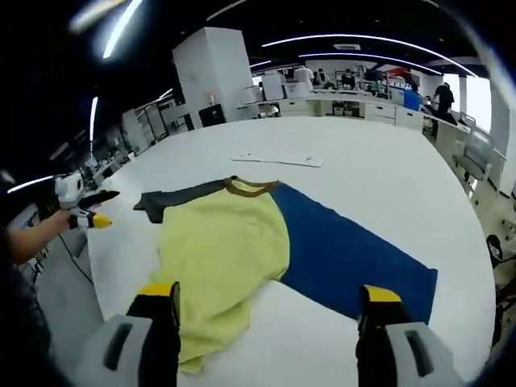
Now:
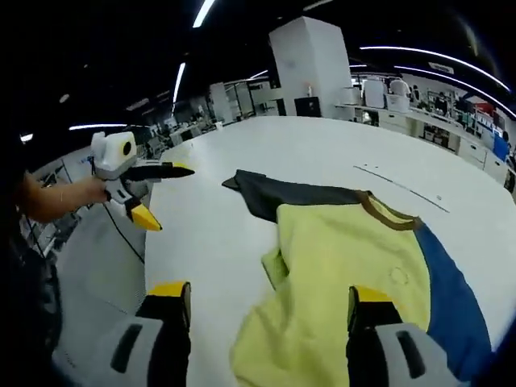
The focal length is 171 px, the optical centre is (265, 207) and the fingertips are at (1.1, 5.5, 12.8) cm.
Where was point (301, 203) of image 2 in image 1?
[179, 203]
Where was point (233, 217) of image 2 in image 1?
[141, 229]
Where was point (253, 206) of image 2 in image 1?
[153, 217]
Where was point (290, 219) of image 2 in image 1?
[173, 216]
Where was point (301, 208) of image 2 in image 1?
[179, 206]
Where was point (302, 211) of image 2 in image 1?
[180, 208]
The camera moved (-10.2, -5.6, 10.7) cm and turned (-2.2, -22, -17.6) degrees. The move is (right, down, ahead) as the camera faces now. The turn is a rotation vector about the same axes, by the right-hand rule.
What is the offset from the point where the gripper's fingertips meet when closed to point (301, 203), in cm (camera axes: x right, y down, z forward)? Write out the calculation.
In image 1: (179, 203)
Lens distortion: too large to triangulate
Depth: about 32.6 cm
Right of the camera = (x - centre x) * depth / focal length = (301 - 265) * 32.6 / 171 = 6.9 cm
Down from the camera = (y - centre y) * depth / focal length = (203 - 207) * 32.6 / 171 = -0.8 cm
From the fingertips = (right, down, depth) - fingertips = (6.9, -0.8, 32.6) - (1.1, 5.5, 12.8) = (5.8, -6.3, 19.8) cm
Is that point where the fingertips would close? no
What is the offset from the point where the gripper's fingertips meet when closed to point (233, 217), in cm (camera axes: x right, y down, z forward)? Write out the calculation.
In image 1: (141, 229)
Lens distortion: too large to triangulate
Depth: about 34.0 cm
Right of the camera: about -6.6 cm
Down from the camera: about 2.1 cm
From the fingertips = (right, down, depth) - fingertips = (-6.6, 2.1, 34.0) - (1.1, 5.5, 12.8) = (-7.7, -3.4, 21.2) cm
Is that point where the fingertips would close? no
